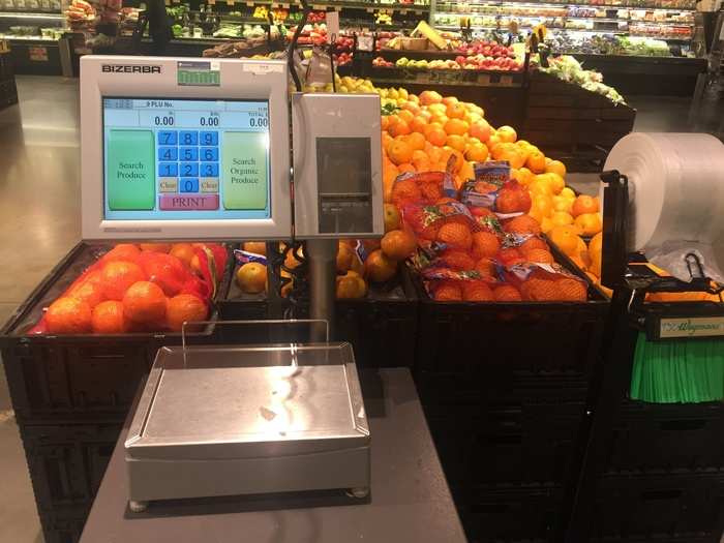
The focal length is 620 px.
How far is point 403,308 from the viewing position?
1.66 metres

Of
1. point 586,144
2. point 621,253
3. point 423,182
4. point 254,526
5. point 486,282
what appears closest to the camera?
point 254,526

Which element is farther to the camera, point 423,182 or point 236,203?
point 423,182

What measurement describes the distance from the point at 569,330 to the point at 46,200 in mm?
4797

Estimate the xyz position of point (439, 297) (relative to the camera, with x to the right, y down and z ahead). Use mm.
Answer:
(214, 72, 1715)

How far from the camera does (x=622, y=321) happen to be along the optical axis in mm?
1562

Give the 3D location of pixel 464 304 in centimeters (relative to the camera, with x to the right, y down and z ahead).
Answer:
(28, 9, 166)

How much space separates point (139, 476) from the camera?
3.36 feet

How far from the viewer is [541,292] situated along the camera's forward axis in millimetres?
1732

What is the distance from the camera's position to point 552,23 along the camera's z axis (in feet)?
34.2

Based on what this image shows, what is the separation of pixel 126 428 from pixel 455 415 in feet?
3.03

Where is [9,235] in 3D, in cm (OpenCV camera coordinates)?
(-255, -26, 448)

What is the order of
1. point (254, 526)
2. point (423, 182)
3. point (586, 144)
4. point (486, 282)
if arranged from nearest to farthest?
1. point (254, 526)
2. point (486, 282)
3. point (423, 182)
4. point (586, 144)

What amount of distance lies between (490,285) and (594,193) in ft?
14.3

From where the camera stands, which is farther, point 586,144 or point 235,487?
point 586,144

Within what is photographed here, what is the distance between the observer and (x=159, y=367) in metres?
1.22

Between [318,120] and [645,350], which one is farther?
[645,350]

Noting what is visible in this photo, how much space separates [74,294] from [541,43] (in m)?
7.20

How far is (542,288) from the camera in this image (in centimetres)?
174

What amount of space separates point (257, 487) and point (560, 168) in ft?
7.97

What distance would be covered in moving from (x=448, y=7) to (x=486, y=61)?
406cm

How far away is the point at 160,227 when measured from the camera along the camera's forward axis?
3.80ft

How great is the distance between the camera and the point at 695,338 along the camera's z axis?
5.02 ft
